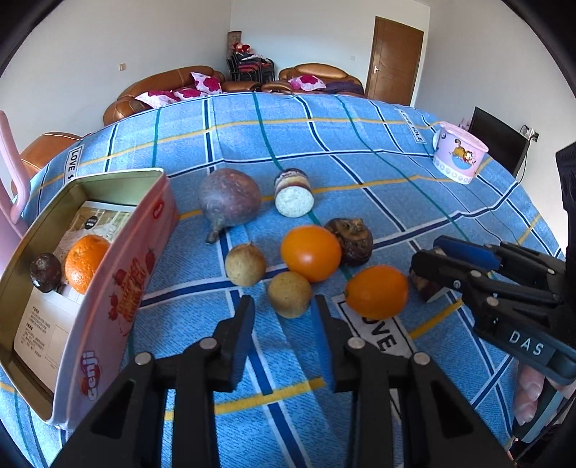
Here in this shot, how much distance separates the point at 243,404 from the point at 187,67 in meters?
3.356

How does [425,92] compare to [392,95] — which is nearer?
[425,92]

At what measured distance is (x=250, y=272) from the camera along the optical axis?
0.427 ft

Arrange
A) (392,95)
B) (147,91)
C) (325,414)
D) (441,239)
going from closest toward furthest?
(325,414) < (441,239) < (147,91) < (392,95)

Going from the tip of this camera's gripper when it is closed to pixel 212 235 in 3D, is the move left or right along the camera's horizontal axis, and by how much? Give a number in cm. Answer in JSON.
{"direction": "left", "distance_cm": 5.2}

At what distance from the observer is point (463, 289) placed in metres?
0.090

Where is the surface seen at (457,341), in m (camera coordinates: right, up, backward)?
(0.128, -0.070, -0.111)

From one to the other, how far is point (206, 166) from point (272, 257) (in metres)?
0.149

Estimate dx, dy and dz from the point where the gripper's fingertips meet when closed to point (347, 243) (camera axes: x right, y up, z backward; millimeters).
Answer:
(45, 36, -14)

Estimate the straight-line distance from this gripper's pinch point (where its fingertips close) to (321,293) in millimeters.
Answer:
28

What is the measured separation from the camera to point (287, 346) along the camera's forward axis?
11.3cm

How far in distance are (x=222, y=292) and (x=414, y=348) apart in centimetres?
13.2

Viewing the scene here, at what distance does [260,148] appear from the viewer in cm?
26.2

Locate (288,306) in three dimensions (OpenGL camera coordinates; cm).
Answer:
(0.4, -3.2, -11.6)

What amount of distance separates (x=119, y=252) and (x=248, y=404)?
111 millimetres

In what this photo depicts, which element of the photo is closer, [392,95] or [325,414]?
[325,414]

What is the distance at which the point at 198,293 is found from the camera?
0.133m

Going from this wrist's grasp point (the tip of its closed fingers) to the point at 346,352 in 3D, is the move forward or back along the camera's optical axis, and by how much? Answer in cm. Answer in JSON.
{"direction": "back", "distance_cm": 5.8}

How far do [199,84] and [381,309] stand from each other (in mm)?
3022

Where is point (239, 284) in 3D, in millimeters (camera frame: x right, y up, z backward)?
(-26, -24, -133)

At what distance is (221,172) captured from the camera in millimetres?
149

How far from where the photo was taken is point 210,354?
7.2 centimetres

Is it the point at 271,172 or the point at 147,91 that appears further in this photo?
the point at 147,91

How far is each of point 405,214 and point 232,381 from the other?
20.9 cm

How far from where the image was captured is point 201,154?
0.814ft

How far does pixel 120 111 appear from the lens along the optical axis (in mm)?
1372

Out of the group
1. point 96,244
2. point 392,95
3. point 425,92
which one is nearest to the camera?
point 96,244
